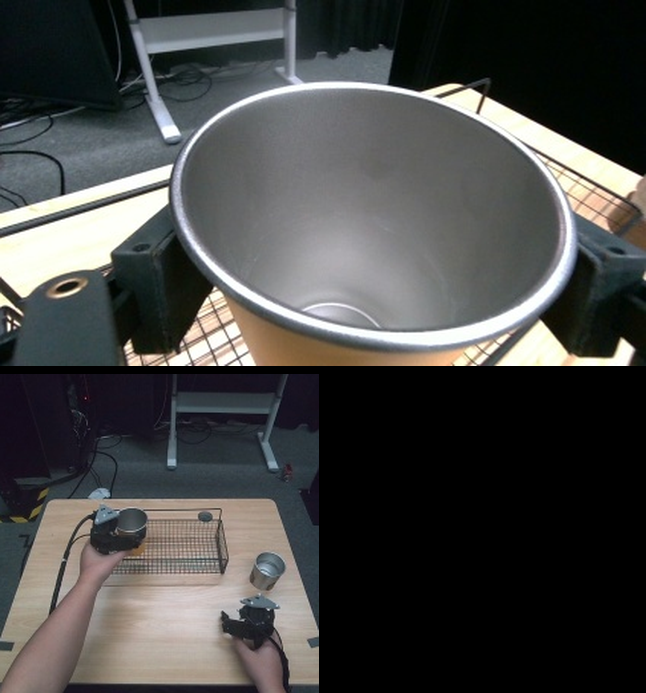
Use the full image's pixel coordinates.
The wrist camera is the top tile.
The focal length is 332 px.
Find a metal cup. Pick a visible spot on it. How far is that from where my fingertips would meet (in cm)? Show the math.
Where the fingertips would meet: at (351, 205), depth ≈ 11.4 cm
Metal cup: at (366, 229), depth ≈ 11.8 cm
Ahead = object depth - fingertip depth = 11.8 - 11.4 = 0.4 cm
Right of the fingertips ≈ 0.6 cm
Down from the fingertips ≈ 0.9 cm
Straight-line distance = √(ahead² + right² + down²) = √(0.4² + 0.6² + 0.9²) = 1.2 cm
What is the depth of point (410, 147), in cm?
9.6
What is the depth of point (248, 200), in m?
0.092
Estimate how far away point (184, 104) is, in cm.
163.0
